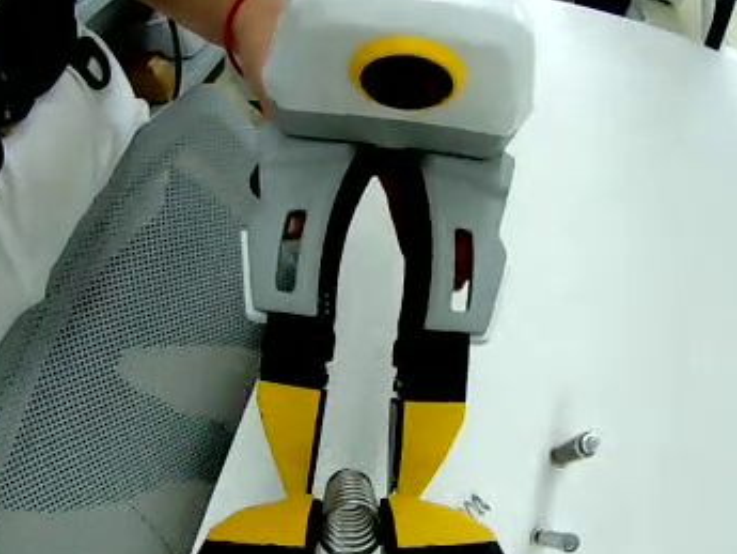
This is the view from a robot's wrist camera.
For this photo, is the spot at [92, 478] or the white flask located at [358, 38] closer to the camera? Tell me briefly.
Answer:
There isn't a white flask in this view.
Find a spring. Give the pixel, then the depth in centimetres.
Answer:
[347, 514], 10.6 cm
